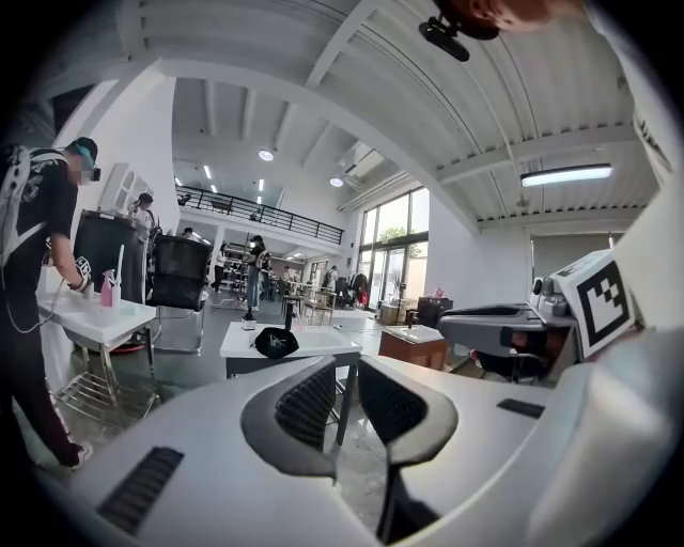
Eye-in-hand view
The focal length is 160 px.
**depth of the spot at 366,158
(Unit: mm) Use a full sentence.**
The estimated depth of the spot at 366,158 from the camera is 4529 mm.

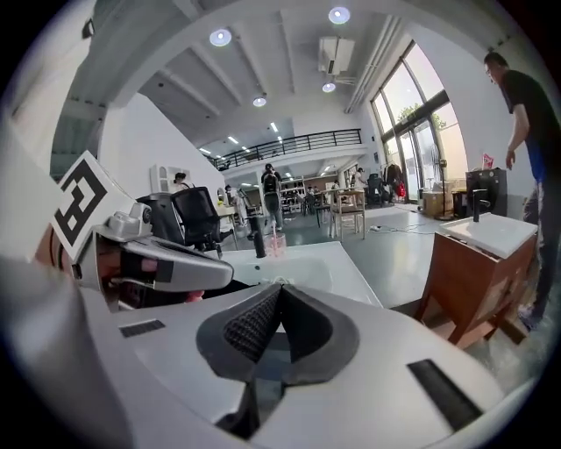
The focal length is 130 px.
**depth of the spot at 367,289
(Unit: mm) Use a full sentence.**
The estimated depth of the spot at 367,289 from the camera is 252 mm.

